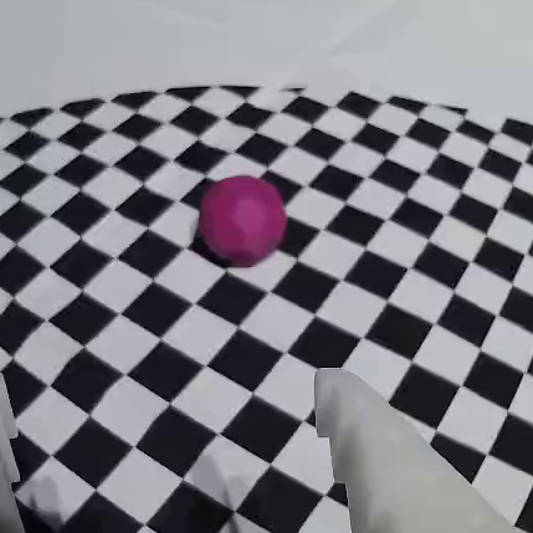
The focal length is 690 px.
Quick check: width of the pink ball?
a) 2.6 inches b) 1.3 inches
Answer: b
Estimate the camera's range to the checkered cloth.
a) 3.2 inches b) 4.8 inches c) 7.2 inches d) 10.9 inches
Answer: d
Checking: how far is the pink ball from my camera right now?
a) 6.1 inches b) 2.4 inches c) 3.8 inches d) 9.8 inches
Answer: d
